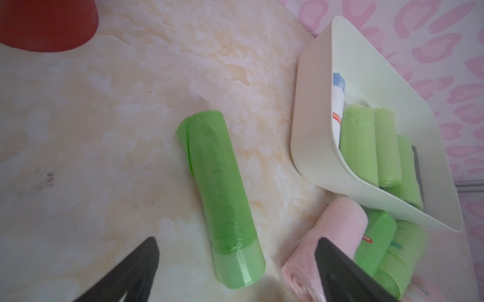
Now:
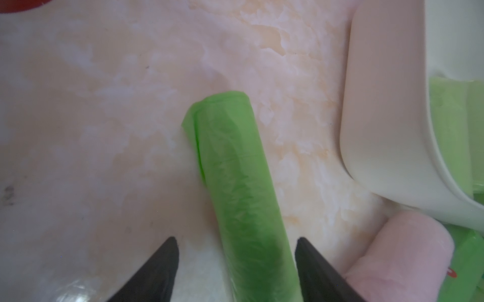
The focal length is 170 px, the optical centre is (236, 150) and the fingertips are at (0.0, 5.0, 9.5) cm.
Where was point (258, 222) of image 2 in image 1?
[229, 193]
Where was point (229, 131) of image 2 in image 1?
[210, 135]
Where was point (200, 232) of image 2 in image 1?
[188, 210]
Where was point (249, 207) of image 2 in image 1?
[223, 184]
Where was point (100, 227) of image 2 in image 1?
[115, 203]
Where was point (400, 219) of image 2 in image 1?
[334, 203]
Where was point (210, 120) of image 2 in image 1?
[197, 128]
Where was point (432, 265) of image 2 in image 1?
[351, 231]
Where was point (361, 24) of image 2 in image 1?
[302, 66]
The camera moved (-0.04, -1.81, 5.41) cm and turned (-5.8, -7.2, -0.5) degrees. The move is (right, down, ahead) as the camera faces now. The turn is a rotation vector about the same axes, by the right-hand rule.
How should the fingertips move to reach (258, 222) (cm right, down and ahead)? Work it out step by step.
In image 1: (229, 193)
Lens distortion: small
Without the rotation = (229, 193) rotated by (5.8, 7.2, 0.5) degrees = (250, 175)
Parallax in y = 175 - 222 = -47 px
Pixels from centre = 175 - 150 = 25 px
Depth = (focal length · move down - pixels from centre · move ahead) / parallax = (170 · (-1.81) - 25 · 5.41) / (-47) = (-307.7 - 135.25) / (-47) = -442.95 / (-47) = 9.4 cm
Right of the camera ≈ 1.2 cm
Down from the camera ≈ 3.8 cm
Offset = (right, down, depth) - fingertips = (1.2, 3.8, 9.4) - (0.0, 5.0, 9.5) = (1.2, -1.2, -0.1) cm
Would closing now pinch that exact spot? maybe
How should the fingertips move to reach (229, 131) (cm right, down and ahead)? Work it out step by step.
In image 1: (210, 135)
Lens distortion: small
Without the rotation = (210, 135) rotated by (5.8, 7.2, 0.5) degrees = (232, 118)
Parallax in y = 118 - 131 = -13 px
Pixels from centre = 118 - 150 = -32 px
Depth = (focal length · move down - pixels from centre · move ahead) / parallax = (170 · (-1.81) - (-32) · 5.41) / (-13) = (-307.7 - (-173.12)) / (-13) = -134.58 / (-13) = 10.4 cm
Right of the camera = (x - centre x) · depth / focal length = (229 - 236) · 10.4 / 170 = -0.4 cm
Down from the camera = (y - centre y) · depth / focal length = (131 - 150) · 10.4 / 170 = -1.2 cm
Offset = (right, down, depth) - fingertips = (-0.4, -1.2, 10.4) - (0.0, 5.0, 9.5) = (-0.4, -6.2, 0.9) cm
Would closing now pinch that exact spot? no
